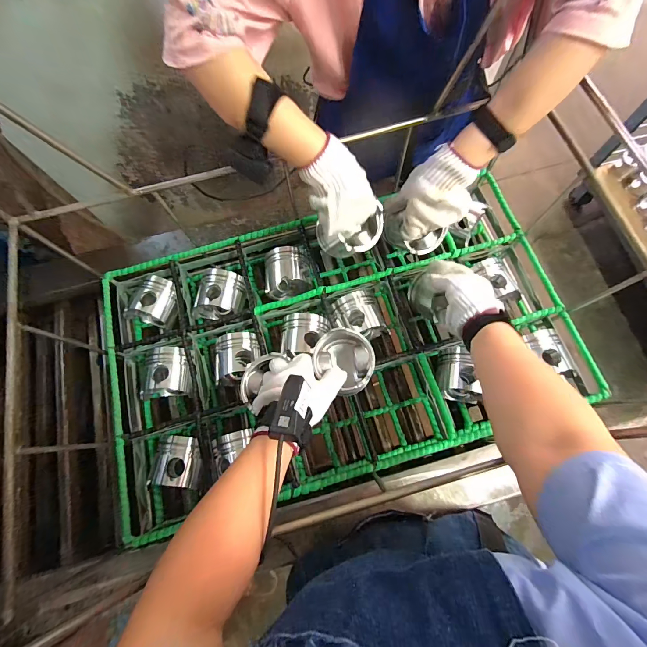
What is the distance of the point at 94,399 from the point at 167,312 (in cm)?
32.7

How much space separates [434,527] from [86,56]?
119.8 cm

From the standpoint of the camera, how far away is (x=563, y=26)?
352 mm

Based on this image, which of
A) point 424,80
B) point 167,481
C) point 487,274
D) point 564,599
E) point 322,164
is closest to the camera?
point 564,599

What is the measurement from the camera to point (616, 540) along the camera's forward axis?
0.206m

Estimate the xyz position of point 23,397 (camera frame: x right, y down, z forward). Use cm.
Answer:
(-64.6, 16.0, 70.1)

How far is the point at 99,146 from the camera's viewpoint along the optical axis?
116.2cm

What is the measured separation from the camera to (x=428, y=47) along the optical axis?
42.9 centimetres

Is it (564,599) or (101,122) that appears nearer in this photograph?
(564,599)

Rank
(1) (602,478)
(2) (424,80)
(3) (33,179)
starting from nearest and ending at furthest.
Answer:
(1) (602,478)
(2) (424,80)
(3) (33,179)

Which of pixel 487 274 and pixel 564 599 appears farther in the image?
pixel 487 274

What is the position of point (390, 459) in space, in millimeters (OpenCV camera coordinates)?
(124, 251, 604)

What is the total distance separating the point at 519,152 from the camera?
1604 millimetres

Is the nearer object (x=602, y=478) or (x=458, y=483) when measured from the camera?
(x=602, y=478)

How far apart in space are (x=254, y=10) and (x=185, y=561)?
56.6cm

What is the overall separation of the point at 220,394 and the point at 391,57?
62.8 cm

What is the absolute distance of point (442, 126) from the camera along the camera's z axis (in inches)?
24.59

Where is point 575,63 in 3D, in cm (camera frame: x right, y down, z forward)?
(28.6, -29.5, 37.0)

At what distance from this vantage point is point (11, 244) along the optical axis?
46.8 cm

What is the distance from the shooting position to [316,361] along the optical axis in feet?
1.593

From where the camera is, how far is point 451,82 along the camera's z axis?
45.2 centimetres

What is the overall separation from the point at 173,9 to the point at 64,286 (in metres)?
0.724

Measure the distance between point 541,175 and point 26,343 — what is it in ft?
6.691
